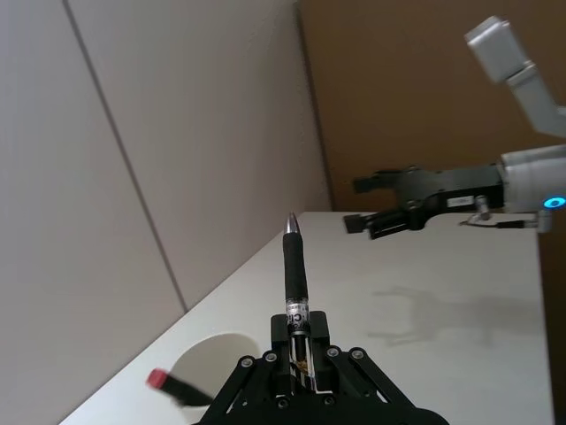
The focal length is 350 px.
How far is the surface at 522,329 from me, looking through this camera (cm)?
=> 41.6
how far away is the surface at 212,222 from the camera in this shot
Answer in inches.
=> 25.2
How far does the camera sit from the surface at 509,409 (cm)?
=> 32.9
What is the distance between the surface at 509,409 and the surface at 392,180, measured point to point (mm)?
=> 251
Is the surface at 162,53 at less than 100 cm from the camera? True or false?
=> true
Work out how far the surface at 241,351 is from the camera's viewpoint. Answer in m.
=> 0.334
